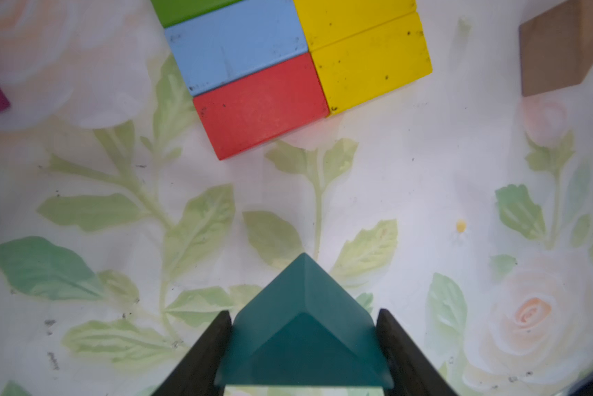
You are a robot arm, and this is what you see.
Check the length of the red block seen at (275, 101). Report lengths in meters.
0.060 meters
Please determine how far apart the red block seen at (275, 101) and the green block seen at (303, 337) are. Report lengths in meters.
0.096 meters
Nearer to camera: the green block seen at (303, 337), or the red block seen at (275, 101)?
The green block
